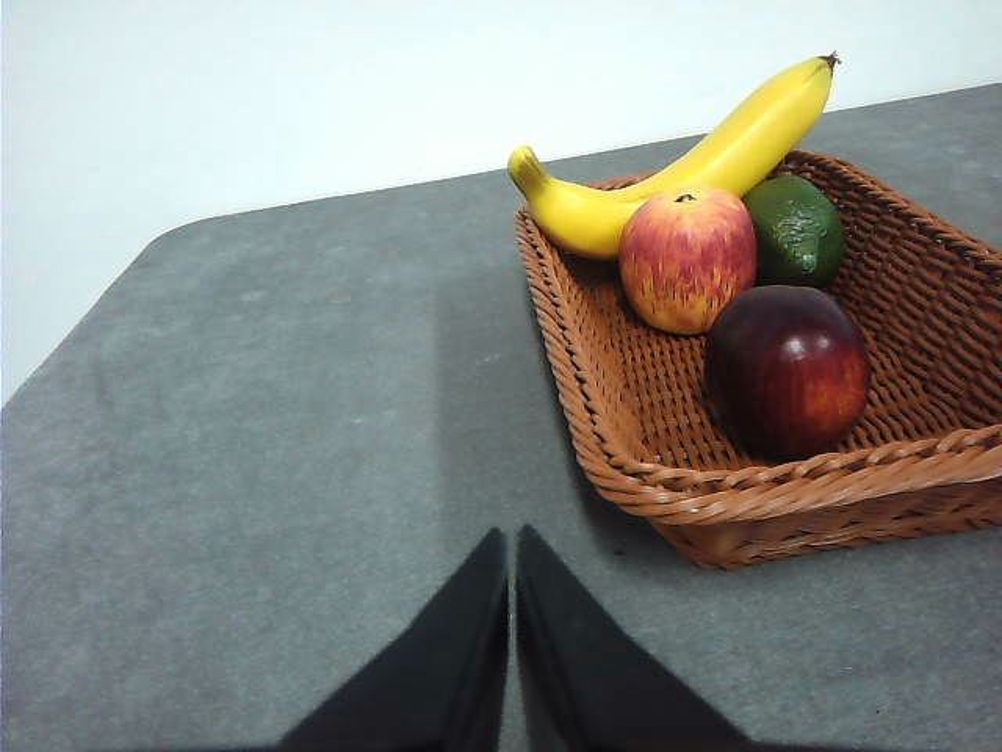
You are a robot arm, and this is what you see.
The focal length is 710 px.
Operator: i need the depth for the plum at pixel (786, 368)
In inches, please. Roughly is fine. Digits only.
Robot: 10
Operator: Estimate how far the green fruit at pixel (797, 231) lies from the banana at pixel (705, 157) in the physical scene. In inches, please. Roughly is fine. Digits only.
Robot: 3
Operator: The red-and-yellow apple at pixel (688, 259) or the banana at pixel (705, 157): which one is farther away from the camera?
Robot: banana
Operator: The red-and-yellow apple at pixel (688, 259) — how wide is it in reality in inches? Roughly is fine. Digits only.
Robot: 3
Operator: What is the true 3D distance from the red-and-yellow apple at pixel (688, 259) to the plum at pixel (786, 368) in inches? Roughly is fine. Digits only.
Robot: 4
